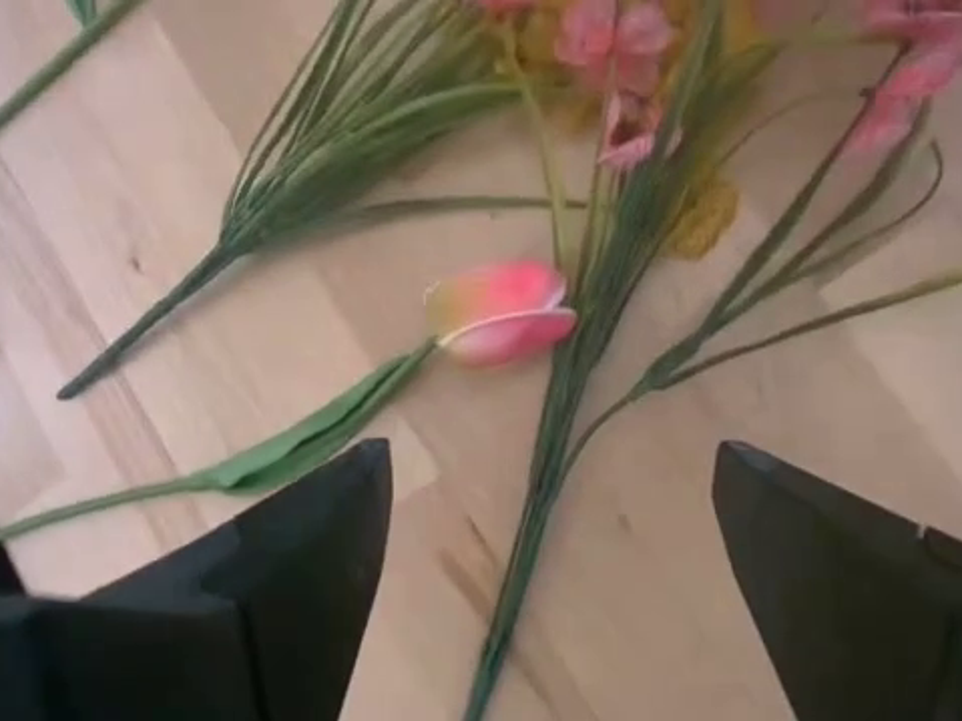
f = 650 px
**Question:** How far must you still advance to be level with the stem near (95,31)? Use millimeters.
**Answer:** Still 204 millimeters.

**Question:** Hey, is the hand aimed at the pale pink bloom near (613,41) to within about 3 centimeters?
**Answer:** No.

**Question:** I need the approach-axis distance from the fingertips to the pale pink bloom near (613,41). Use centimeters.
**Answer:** 12 centimeters ahead.

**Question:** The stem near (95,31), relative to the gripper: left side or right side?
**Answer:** Pretty sure it's left.

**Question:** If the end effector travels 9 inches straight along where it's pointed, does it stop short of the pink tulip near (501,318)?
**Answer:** No.

